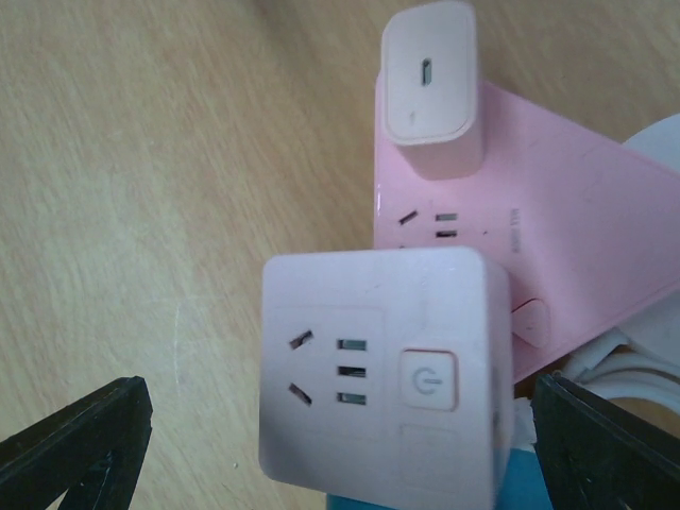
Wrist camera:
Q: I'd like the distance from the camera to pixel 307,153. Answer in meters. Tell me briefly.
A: In this image, the depth of pixel 307,153 is roughly 0.197 m.
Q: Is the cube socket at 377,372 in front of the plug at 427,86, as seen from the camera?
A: yes
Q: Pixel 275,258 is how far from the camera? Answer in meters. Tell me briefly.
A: The camera sees pixel 275,258 at a depth of 0.112 m.
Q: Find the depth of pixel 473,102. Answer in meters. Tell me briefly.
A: The estimated depth of pixel 473,102 from the camera is 0.114 m.
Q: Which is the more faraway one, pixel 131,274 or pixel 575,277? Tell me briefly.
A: For pixel 131,274 versus pixel 575,277, the deeper object is pixel 131,274.
